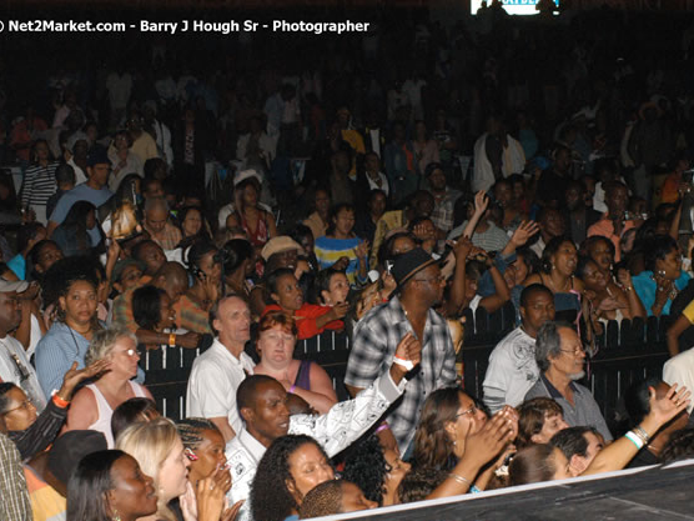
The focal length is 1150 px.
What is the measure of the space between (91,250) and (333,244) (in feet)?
7.33

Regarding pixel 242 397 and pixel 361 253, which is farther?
pixel 361 253

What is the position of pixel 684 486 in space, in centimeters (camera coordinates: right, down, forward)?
(80, 54, 273)

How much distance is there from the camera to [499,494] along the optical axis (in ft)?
9.11

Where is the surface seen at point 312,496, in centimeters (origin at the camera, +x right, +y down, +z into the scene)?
(-13, 88, 428)

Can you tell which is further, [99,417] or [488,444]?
[99,417]

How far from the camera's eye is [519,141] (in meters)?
18.0

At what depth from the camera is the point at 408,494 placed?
4.83 m

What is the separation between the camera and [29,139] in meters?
16.7

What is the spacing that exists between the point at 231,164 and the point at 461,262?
8.91 metres

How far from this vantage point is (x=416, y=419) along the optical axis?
21.4 ft

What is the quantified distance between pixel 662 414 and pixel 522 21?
61.0ft

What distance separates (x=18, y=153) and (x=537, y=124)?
8.64 meters

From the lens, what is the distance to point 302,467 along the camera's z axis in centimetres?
476

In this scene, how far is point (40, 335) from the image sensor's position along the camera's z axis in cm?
777

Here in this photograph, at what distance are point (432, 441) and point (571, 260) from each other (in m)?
3.55

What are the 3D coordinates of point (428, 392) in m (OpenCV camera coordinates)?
(0.47, 0.76, 6.59)

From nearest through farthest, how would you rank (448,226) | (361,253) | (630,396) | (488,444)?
(488,444) → (630,396) → (361,253) → (448,226)

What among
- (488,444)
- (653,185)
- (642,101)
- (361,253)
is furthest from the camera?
(642,101)

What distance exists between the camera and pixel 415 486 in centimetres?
485

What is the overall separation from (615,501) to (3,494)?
2763 mm

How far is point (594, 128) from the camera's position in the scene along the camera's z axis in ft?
61.7

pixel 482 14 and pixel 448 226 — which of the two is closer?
pixel 448 226
